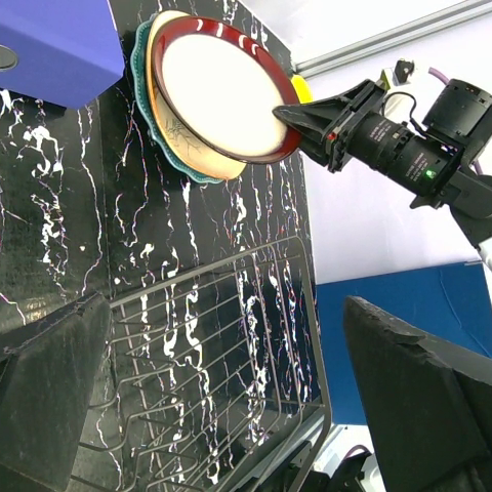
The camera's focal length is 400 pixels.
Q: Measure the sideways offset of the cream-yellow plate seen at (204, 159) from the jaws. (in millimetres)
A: Estimate: 31 mm to the left.
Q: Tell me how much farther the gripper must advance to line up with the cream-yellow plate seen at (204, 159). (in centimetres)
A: That'd be 28.8 cm.
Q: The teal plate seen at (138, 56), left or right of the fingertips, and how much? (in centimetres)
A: It comes to 9.8 cm to the left.
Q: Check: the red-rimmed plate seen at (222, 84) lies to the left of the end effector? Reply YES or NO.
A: YES
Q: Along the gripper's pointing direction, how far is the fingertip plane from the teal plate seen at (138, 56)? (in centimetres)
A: 33.9 cm more.
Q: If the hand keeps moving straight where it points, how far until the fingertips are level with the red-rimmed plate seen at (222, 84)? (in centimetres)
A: 37.2 cm more.
